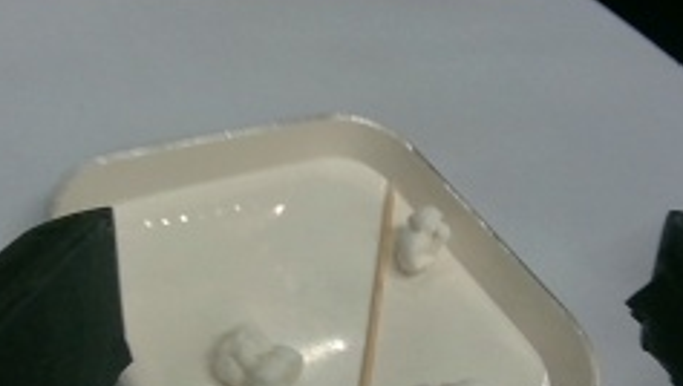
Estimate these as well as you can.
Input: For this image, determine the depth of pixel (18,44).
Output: 27.1 cm.
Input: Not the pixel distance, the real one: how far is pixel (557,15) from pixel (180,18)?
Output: 30.2 cm.
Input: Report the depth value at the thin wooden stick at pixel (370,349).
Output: 20.9 cm.
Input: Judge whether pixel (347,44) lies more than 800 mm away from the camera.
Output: Nope.
